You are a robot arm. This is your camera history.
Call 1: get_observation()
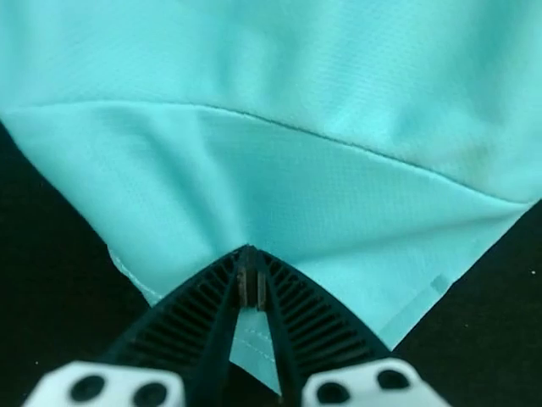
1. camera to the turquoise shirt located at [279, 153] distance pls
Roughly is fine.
Approx. 13 cm
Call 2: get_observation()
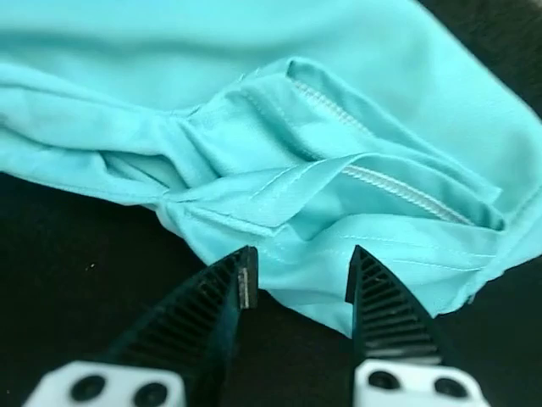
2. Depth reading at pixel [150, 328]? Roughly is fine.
Approx. 9 cm
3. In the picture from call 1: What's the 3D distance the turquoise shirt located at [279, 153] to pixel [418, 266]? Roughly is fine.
Approx. 7 cm
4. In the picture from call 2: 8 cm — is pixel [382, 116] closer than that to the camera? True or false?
False
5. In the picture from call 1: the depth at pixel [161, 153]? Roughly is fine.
Approx. 13 cm
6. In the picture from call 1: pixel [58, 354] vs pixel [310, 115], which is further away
Pixel [58, 354]
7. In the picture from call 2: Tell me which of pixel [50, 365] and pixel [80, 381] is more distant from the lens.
Pixel [50, 365]
